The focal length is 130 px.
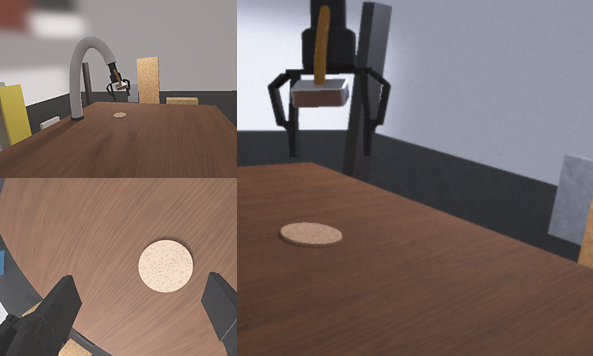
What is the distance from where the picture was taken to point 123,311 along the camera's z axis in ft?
0.808

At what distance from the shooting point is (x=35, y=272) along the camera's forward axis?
310 mm

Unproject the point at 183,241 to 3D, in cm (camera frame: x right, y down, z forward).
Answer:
(9.5, -3.8, 17.0)

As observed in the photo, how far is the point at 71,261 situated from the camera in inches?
9.83

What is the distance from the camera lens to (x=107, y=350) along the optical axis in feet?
1.047

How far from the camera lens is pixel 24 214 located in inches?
10.52

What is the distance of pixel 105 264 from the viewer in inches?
8.85

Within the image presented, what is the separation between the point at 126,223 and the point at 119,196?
4.6 cm

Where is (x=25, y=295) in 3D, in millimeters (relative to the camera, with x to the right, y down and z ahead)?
(-1702, 540, 1902)

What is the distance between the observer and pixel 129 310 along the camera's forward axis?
242 mm

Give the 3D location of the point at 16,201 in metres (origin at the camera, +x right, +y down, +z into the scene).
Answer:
(-0.318, -0.183, 0.269)

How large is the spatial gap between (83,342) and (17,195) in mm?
2012

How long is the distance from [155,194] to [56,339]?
0.199 m

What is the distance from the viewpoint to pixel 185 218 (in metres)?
0.158

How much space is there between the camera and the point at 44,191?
0.737 ft
